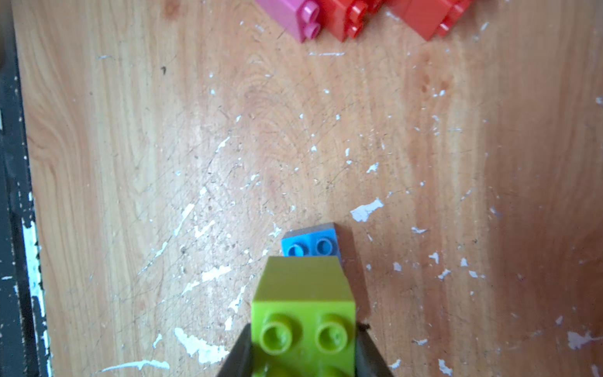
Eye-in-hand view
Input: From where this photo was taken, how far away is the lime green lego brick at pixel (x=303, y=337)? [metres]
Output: 0.077 m
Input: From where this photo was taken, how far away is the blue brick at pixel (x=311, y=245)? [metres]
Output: 0.144 m
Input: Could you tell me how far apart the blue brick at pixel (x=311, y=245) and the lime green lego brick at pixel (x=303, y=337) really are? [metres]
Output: 0.068 m
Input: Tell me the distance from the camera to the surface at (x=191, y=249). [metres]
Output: 0.174 m
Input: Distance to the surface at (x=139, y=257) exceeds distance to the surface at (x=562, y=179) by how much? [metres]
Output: 0.028 m
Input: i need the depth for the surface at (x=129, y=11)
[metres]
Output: 0.174 m
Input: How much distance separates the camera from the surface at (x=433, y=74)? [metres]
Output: 0.155 m
